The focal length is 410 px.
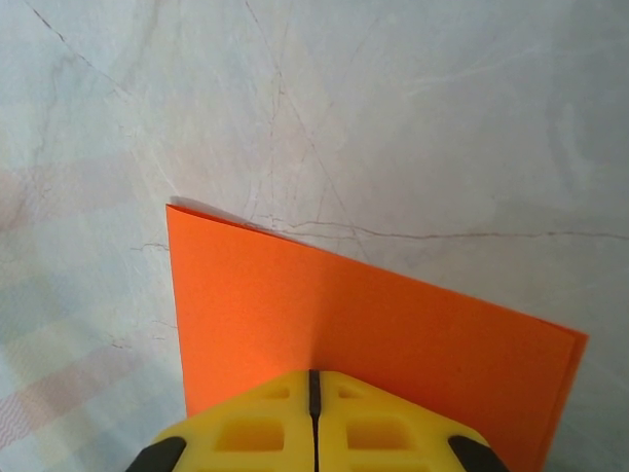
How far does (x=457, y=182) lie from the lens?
61 mm

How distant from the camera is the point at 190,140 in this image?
0.095m

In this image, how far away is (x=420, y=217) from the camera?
0.218ft

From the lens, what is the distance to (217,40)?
0.265ft

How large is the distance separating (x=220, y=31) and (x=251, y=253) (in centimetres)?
4.6

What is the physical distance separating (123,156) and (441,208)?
0.091 metres

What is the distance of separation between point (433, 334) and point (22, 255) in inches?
8.11

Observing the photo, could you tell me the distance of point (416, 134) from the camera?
0.206 feet

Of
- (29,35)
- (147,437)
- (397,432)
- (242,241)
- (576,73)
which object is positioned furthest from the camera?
(147,437)

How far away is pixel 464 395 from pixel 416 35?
5.9cm

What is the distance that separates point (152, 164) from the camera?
107 mm

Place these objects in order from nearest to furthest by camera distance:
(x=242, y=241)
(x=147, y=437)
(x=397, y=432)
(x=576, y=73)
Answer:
(x=576, y=73) → (x=397, y=432) → (x=242, y=241) → (x=147, y=437)

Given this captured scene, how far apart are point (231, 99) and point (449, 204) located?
0.049 m

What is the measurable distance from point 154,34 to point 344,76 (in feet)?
0.169

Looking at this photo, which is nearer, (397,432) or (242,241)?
(397,432)

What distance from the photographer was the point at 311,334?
0.088m

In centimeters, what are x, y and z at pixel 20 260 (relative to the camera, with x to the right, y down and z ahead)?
(-14.8, 1.2, 19.9)

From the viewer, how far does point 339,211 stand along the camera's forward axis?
7.6 centimetres

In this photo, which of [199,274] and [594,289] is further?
[199,274]

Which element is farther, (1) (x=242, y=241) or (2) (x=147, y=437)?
(2) (x=147, y=437)

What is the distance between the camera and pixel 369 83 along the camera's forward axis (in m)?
0.065

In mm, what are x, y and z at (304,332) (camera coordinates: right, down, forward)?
(-2, 21, 89)

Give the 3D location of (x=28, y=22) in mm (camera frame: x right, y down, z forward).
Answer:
(-88, -66, 123)
